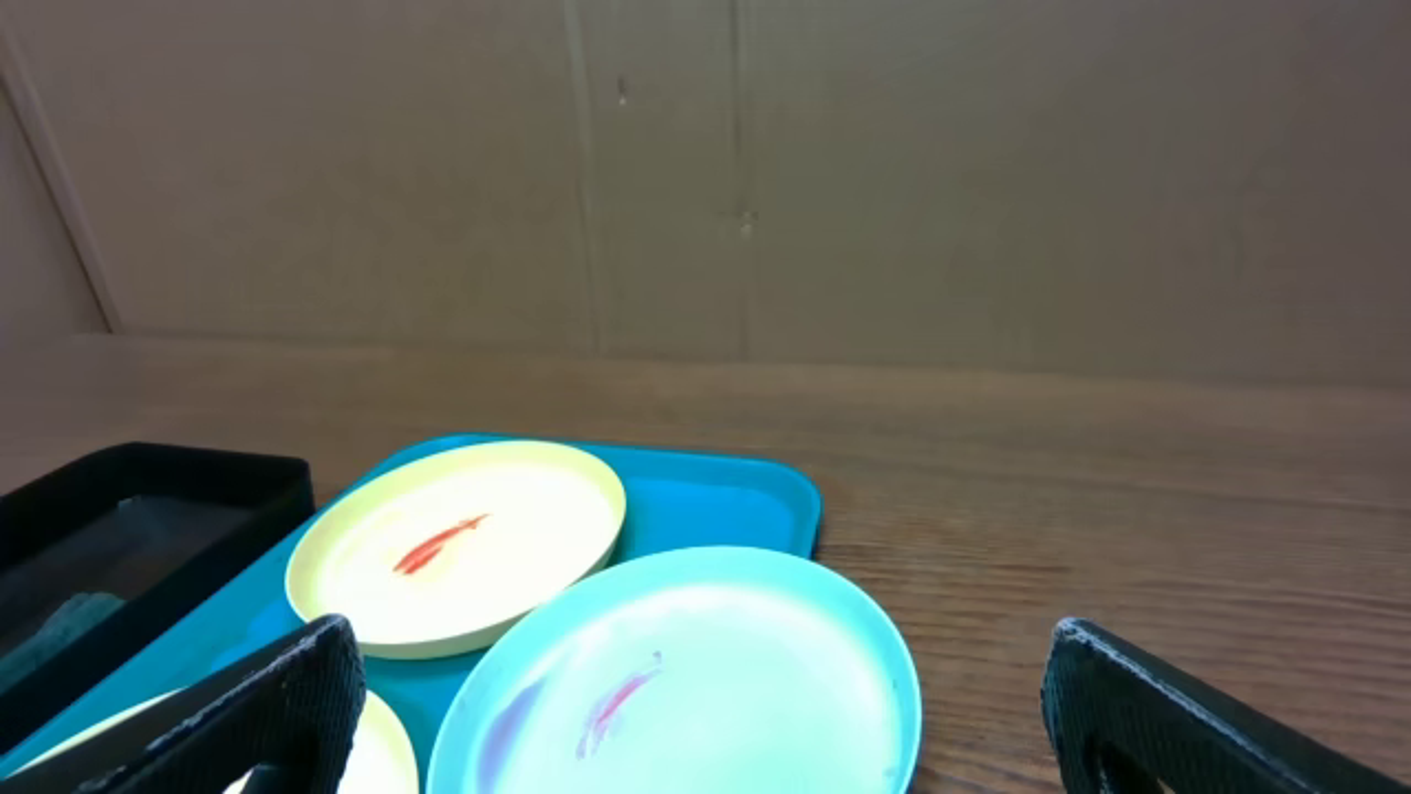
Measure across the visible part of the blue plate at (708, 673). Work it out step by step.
True size ≈ 18.0 cm
Edges: (475, 670), (913, 670)
Size in pixels = 913 − 475 = 438 px
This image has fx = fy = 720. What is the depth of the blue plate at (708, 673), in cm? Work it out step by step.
Distance from the camera = focal length × true size ÷ size in pixels = 720 × 18.0 ÷ 438 = 29.6 cm
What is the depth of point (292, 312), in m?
0.796
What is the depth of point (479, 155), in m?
0.650
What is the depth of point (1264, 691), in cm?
29.1
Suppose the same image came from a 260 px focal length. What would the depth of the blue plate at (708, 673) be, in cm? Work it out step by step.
Distance from the camera = focal length × true size ÷ size in pixels = 260 × 18.0 ÷ 438 = 10.7 cm
